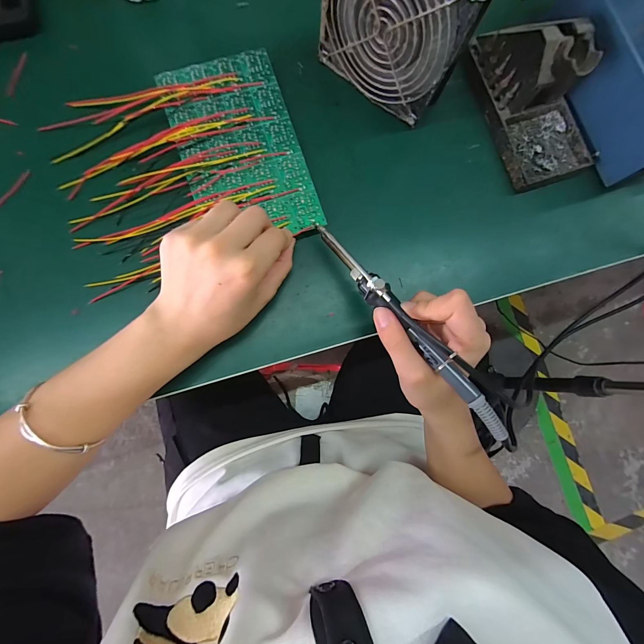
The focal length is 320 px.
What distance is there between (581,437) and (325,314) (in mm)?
1257

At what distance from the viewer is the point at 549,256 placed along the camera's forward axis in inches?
12.27

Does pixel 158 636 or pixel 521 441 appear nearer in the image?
pixel 158 636

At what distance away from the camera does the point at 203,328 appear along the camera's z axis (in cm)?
22.3

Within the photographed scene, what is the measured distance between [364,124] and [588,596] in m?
0.391

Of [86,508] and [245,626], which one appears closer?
[245,626]

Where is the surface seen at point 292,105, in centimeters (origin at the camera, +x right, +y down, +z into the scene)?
(-2.8, -20.4, 29.6)

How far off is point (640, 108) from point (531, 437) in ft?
3.390

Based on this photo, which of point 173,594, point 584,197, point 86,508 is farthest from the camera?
point 86,508

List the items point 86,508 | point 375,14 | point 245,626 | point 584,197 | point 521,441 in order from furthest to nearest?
point 521,441 → point 86,508 → point 584,197 → point 375,14 → point 245,626

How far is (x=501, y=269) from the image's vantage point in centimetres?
30.9

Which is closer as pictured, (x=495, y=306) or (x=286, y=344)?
(x=286, y=344)

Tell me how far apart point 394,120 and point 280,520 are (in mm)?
388

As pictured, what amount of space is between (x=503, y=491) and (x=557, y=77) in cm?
38.4

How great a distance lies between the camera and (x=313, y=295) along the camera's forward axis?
28.5cm

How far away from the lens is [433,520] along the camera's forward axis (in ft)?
0.773

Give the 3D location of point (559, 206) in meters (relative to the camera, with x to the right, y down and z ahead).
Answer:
(0.238, -0.116, 0.319)

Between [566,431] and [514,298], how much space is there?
18.91 inches

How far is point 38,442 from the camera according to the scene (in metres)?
0.200

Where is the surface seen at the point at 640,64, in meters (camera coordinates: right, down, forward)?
(0.265, -0.214, 0.263)

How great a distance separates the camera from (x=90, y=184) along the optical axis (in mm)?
268

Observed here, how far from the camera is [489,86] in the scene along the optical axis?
0.306 meters

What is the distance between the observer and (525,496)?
33.5 centimetres
